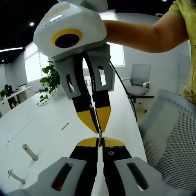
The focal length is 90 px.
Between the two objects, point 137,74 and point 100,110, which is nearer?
point 100,110

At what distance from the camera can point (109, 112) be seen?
0.12 meters

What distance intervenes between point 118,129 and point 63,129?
0.713 ft

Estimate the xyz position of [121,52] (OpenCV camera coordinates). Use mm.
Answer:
(613, -1167, 1944)

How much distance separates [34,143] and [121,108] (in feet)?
1.43

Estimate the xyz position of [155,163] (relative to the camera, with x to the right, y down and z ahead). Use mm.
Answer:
(158, 180, 146)

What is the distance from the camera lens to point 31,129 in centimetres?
30.9

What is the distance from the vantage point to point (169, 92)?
0.19 m

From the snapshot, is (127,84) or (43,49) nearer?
(43,49)

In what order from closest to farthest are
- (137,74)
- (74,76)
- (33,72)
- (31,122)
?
(74,76), (31,122), (137,74), (33,72)

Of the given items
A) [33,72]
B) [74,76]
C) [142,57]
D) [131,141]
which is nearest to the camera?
[74,76]

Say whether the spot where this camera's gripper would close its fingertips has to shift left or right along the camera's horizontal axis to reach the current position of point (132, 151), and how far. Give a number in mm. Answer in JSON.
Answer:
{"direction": "right", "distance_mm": 91}

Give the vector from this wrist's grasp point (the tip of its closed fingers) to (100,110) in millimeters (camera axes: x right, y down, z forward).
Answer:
(-1, -43, 2)

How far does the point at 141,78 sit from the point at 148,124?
4.957 ft

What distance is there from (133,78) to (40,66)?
3141 mm

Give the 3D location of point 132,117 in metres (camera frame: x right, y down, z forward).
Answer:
(0.147, 0.082, 0.345)

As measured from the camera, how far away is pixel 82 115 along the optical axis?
121mm

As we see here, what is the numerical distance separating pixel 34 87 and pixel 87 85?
3.26 meters

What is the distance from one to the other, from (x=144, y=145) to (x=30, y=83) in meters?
4.22

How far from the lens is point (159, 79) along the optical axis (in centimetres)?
185.1

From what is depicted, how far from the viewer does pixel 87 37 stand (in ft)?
0.22

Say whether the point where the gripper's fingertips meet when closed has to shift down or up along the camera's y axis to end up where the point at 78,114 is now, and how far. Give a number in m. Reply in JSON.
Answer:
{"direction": "up", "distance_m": 0.036}

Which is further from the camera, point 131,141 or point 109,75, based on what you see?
point 131,141

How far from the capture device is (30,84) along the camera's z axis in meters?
2.91

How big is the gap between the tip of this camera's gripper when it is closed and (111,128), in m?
0.20

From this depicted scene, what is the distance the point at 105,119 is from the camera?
12.0 cm

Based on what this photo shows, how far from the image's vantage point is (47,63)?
2495 mm
